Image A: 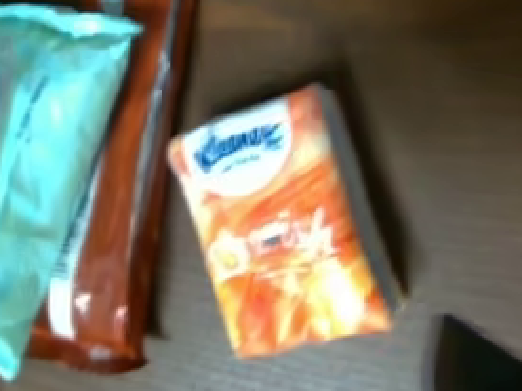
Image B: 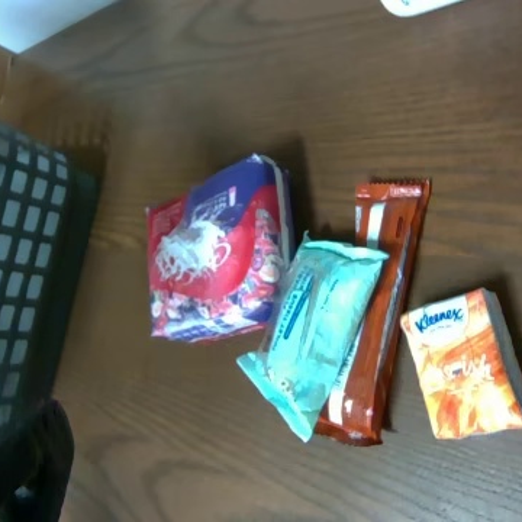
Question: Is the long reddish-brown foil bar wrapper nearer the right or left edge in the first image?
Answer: left

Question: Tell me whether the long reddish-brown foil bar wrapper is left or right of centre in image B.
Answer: right

